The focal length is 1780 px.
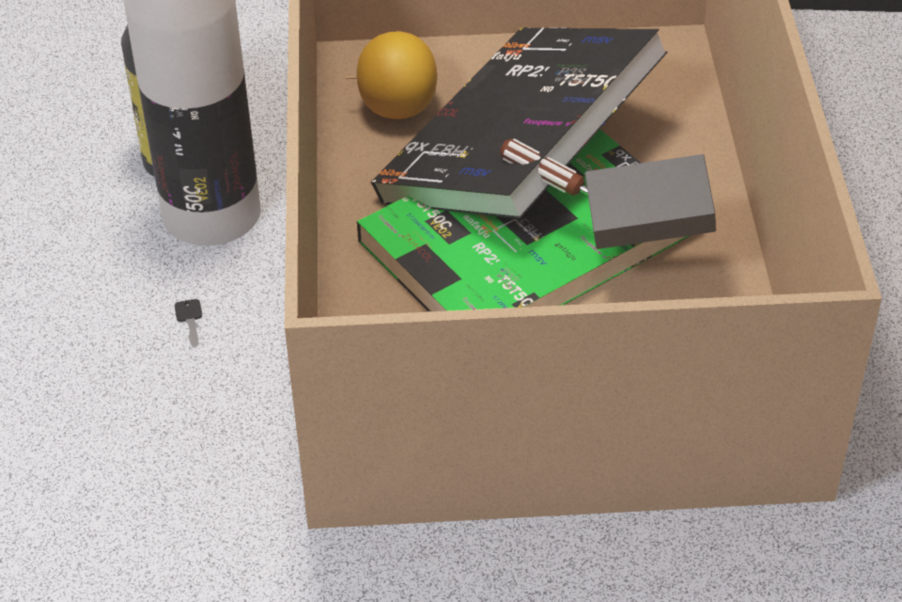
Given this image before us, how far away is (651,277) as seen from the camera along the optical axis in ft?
4.96

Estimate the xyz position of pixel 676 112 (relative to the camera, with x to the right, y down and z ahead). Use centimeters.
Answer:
(21.1, -17.7, 166.4)

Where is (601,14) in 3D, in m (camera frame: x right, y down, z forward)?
(0.148, -0.281, 1.742)

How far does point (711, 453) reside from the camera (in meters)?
1.30

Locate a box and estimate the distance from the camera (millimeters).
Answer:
(650, 201), 1440 millimeters

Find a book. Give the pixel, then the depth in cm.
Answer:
(526,106), 156.2 cm

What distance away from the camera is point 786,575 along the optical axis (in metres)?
1.30

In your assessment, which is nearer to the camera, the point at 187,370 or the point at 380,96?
the point at 187,370

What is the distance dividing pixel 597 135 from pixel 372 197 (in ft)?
0.69

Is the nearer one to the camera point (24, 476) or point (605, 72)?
point (24, 476)

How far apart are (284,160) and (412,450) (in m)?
0.44

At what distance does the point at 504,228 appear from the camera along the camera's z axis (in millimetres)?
1521

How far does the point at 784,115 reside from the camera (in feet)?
4.66

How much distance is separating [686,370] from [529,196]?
298mm

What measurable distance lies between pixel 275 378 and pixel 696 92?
517 millimetres

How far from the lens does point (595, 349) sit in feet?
3.97

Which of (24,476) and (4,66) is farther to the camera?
(4,66)

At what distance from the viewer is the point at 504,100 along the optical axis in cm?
158.8

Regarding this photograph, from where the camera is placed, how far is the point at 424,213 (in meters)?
1.54
